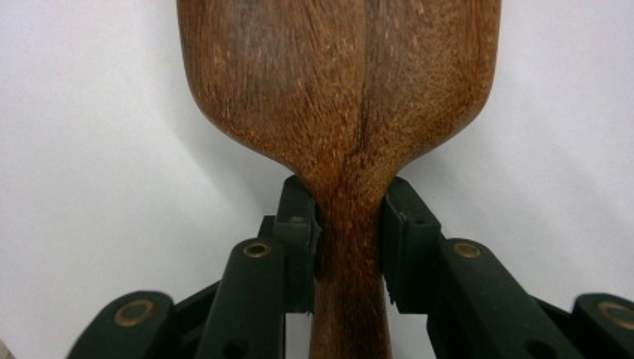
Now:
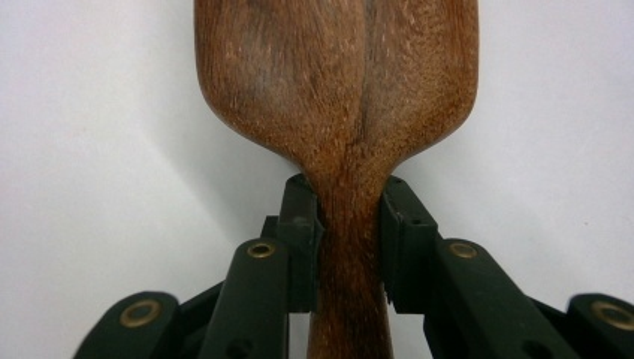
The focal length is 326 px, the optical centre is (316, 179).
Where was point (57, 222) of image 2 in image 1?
[38, 179]
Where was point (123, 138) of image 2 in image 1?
[103, 85]
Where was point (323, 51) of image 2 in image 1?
moved
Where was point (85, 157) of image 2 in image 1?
[63, 107]
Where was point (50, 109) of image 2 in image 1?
[17, 50]
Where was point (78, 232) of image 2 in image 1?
[61, 191]
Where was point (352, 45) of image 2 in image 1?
moved
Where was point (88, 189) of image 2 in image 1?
[69, 143]
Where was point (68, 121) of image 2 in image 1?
[39, 65]
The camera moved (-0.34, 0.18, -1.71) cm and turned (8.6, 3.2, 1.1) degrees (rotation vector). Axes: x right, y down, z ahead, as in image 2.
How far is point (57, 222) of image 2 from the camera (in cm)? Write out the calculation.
Match in image 1: (38, 179)
Lens distortion: small
Without the rotation = (38, 179) rotated by (-8.6, -3.2, -1.1) degrees = (2, 236)
Disparity in x = 2 - 57 = -55 px
Pixels from centre = 2 - 316 = -314 px
Depth = (focal length × move right - pixels from centre × move ahead) / disparity = (326 × (-0.34) - (-314) × (-1.71)) / (-55) = (-110.84 - 536.94) / (-55) = -647.78 / (-55) = 11.8 cm
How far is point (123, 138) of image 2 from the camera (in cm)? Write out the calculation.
Match in image 1: (103, 85)
Lens distortion: small
Without the rotation = (103, 85) rotated by (-8.6, -3.2, -1.1) degrees = (82, 138)
Disparity in x = 82 - 123 = -41 px
Pixels from centre = 82 - 316 = -234 px
Depth = (focal length × move right - pixels from centre × move ahead) / disparity = (326 × (-0.34) - (-234) × (-1.71)) / (-41) = (-110.84 - 400.14) / (-41) = -510.98 / (-41) = 12.5 cm
